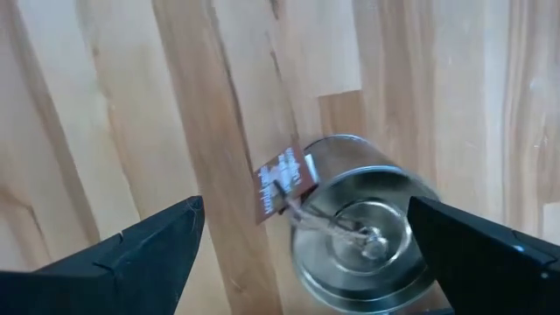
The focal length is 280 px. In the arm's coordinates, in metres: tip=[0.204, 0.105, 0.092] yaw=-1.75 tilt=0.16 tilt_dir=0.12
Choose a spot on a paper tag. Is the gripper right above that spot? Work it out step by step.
Paper tag: at (285, 181)
Spot straight below the gripper: (311, 193)
Offset right in the image ≈ -0.012 m
Offset up in the image ≈ 0.000 m
Image right, in the arm's axes = (cos(yaw), sin(yaw)) = (cos(-1.75), sin(-1.75)) = (-0.178, -0.984)
Image up, in the arm's axes = (-sin(yaw), cos(yaw)) = (0.984, -0.178)
Move = offset right × image right + offset up × image up = -0.012 × (-0.178, -0.984) + 0.000 × (0.984, -0.178) = (0.002, 0.012) m
Goal = tip + move = (0.204, 0.105) + (0.002, 0.012) = (0.206, 0.117) m
Distance to move = √(0.002² + 0.012²) = 0.012 m
Lined up (within 0.02 m)? 0.012 < 0.02, so yes
